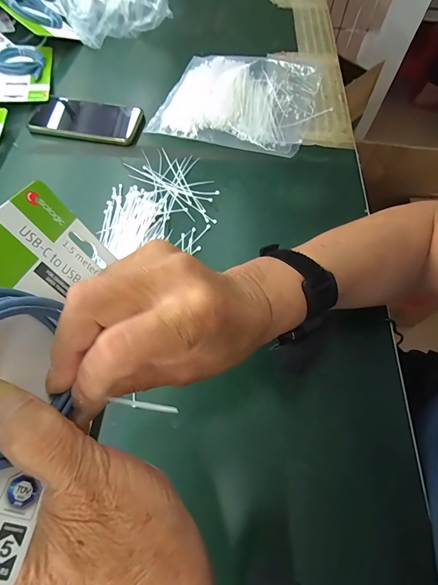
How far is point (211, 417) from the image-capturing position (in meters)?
0.317

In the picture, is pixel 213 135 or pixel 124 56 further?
pixel 124 56

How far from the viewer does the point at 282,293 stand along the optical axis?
0.747 ft

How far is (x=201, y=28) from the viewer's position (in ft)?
1.969

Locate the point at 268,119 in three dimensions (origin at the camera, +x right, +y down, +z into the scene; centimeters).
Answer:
(7.3, -25.8, 47.4)

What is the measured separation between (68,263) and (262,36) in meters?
0.659

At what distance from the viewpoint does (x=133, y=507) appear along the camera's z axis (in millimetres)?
144

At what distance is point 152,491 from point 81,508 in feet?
0.106

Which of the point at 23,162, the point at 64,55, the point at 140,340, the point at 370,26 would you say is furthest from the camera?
the point at 370,26

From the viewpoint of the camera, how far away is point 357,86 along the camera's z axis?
1.012 meters

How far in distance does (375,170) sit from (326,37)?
46.6 centimetres

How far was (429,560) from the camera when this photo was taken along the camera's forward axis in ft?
0.856

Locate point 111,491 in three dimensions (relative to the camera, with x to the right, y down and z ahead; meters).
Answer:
(-0.049, 0.089, 0.142)

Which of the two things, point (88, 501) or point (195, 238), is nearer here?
point (88, 501)

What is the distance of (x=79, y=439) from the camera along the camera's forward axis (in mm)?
144

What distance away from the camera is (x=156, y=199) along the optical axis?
41.4 centimetres

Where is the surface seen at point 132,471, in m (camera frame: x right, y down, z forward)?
(-0.042, 0.087, 0.153)

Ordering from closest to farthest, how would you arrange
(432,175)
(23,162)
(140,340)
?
(140,340), (23,162), (432,175)

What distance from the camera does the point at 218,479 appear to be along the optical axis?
292 millimetres

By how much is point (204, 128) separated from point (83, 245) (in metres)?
0.341

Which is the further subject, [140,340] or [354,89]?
[354,89]

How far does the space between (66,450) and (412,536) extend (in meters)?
0.302

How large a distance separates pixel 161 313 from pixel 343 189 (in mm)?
388
